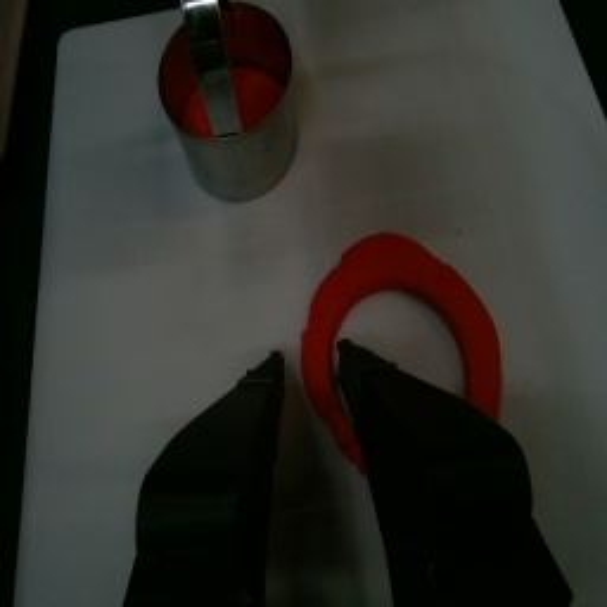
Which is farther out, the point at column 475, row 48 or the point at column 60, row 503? It would be the point at column 475, row 48.
